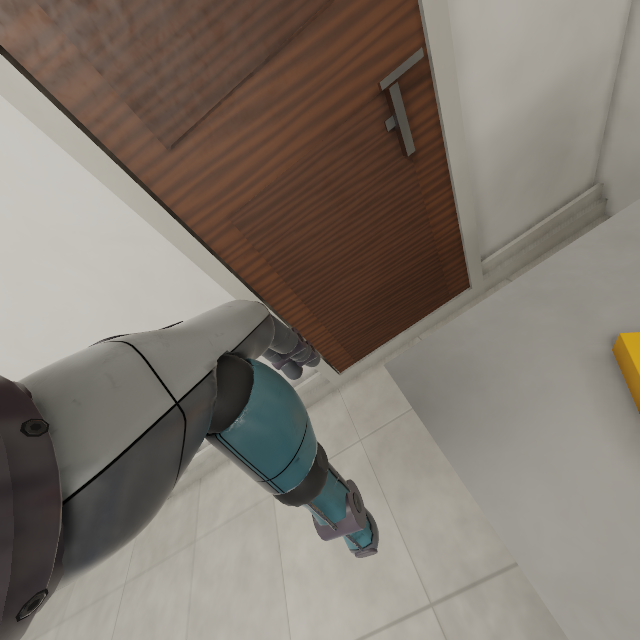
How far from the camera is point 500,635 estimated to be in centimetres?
73.5

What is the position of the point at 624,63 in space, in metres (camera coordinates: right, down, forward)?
(1.201, -1.012, 0.952)

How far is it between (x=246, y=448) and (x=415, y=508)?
1.260 m

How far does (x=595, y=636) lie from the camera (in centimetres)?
23.5

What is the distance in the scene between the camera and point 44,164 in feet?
2.225

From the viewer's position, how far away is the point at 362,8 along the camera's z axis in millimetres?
635

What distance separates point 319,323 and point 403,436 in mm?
700

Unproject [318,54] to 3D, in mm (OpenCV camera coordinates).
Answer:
(-4, -728, 662)

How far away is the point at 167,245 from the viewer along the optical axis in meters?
0.882

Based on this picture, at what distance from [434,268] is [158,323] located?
132.0 cm

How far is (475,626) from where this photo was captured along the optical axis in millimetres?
768

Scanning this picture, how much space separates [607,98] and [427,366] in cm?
156.2

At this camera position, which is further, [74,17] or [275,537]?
[275,537]

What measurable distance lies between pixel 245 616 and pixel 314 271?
159.2cm

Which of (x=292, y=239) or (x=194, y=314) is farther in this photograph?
(x=194, y=314)

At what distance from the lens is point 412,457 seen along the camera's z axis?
1127mm

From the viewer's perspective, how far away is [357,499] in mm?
136

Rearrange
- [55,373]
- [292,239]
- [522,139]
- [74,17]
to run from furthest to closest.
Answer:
[522,139] > [292,239] > [74,17] > [55,373]

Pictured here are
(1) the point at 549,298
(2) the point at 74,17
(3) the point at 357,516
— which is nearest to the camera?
(3) the point at 357,516

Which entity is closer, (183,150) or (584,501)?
(584,501)

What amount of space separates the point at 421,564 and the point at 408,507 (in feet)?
0.560

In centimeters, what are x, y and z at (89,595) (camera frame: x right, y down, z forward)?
(-155.1, 185.3, 162.4)

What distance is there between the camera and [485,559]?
0.837 meters
